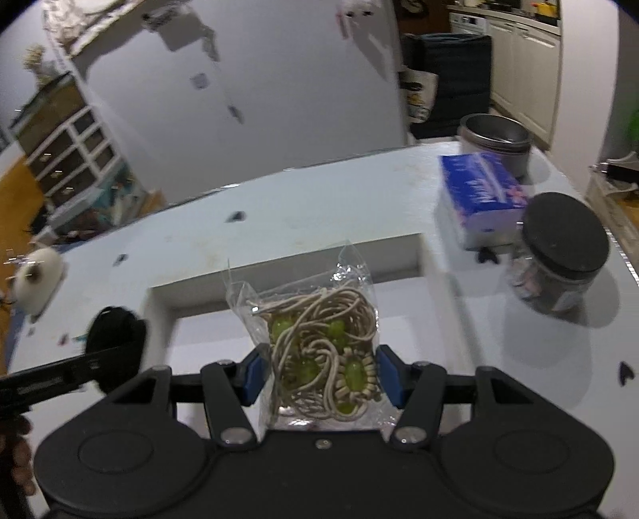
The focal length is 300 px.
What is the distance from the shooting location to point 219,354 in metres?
0.297

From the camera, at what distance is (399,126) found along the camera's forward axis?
100.7 centimetres

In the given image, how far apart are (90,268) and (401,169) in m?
0.639

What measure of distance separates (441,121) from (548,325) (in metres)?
1.059

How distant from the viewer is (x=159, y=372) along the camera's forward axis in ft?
0.261

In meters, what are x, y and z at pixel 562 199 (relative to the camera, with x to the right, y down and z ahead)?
(0.234, -0.077, 0.217)

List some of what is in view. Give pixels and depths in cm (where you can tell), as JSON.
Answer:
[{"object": "black-lidded jar", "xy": [559, 247], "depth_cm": 19.3}, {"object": "metal tin", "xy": [495, 140]}, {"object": "blue tissue pack", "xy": [479, 191], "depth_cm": 27.4}]

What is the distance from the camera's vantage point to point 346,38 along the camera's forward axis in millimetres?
732

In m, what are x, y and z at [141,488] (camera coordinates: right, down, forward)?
(-0.032, 0.036, 0.034)

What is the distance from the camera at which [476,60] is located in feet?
2.593

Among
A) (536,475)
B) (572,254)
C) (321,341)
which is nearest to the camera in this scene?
(536,475)

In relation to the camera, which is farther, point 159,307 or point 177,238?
point 177,238

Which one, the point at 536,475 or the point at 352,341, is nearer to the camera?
the point at 536,475

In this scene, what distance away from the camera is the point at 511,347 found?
0.230 metres

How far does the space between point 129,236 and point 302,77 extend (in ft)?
2.478

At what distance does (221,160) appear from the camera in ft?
3.544

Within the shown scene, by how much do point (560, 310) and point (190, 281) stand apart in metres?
0.395

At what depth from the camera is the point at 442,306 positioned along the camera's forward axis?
0.795 feet
